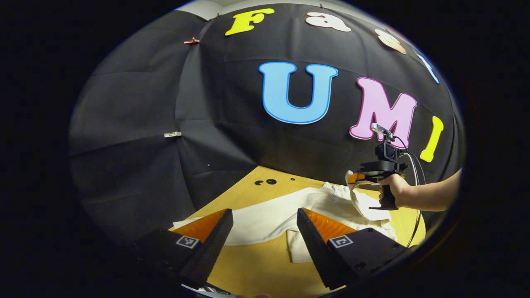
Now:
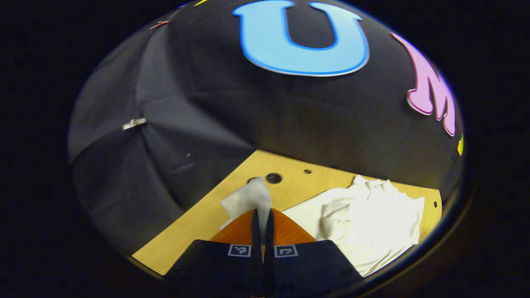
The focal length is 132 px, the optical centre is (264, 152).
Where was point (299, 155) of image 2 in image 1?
[286, 169]
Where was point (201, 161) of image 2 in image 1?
[216, 170]
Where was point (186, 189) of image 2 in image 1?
[200, 191]
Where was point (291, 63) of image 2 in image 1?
[287, 117]
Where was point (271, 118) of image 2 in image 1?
[272, 145]
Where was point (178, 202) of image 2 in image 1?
[193, 200]
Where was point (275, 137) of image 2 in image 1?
[272, 157]
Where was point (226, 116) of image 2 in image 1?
[243, 141]
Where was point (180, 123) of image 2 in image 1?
[208, 141]
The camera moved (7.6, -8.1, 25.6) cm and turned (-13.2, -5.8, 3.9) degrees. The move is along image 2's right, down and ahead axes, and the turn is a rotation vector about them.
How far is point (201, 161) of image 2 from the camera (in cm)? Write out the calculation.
Same point in image 1: (216, 170)
Lens distortion: too large to triangulate
Depth by eye ~ 54.3 cm
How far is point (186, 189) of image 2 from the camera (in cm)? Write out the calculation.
Same point in image 1: (200, 191)
Lens distortion: too large to triangulate
Depth by eye ~ 54.0 cm
